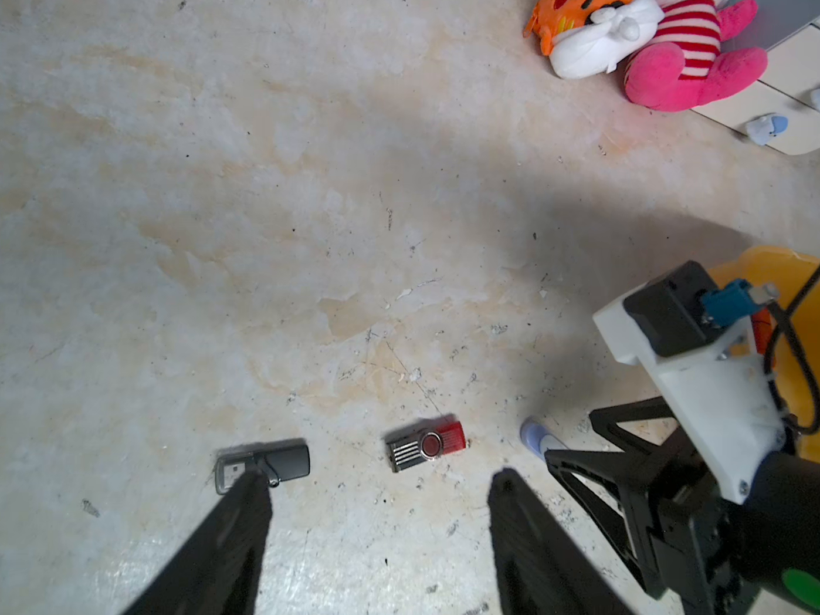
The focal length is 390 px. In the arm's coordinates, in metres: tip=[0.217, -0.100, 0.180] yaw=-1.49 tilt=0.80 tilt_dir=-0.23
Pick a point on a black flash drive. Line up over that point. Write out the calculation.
Black flash drive: at (276, 462)
Spot straight below the gripper: (309, 424)
Offset right in the image ≈ -0.019 m
Offset up in the image ≈ -0.020 m
Image right, in the arm's axes = (cos(yaw), sin(yaw)) = (cos(-1.49), sin(-1.49)) = (0.081, -0.997)
Image up, in the arm's axes = (-sin(yaw), cos(yaw)) = (0.997, 0.081)
Move = offset right · image right + offset up · image up = -0.019 · (0.081, -0.997) + (-0.020) · (0.997, 0.081) = (-0.021, 0.017) m
Goal = tip + move = (0.217, -0.100) + (-0.021, 0.017) = (0.196, -0.083) m
Distance to move = √((-0.021)² + 0.017²) = 0.027 m
Lined up already (within 0.02 m)? 0.027 ≥ 0.02, so no
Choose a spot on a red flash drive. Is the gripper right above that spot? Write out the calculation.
Red flash drive: at (427, 446)
Spot straight below the gripper: (309, 424)
Offset right in the image ≈ 0.077 m
Offset up in the image ≈ -0.015 m
Image right, in the arm's axes = (cos(yaw), sin(yaw)) = (cos(-1.49), sin(-1.49)) = (0.081, -0.997)
Image up, in the arm's axes = (-sin(yaw), cos(yaw)) = (0.997, 0.081)
Move = offset right · image right + offset up · image up = 0.077 · (0.081, -0.997) + (-0.015) · (0.997, 0.081) = (-0.009, -0.078) m
Goal = tip + move = (0.217, -0.100) + (-0.009, -0.078) = (0.208, -0.178) m
Distance to move = √((-0.009)² + (-0.078)²) = 0.079 m
Lined up (within 0.02 m)? 0.079 ≥ 0.02, so no
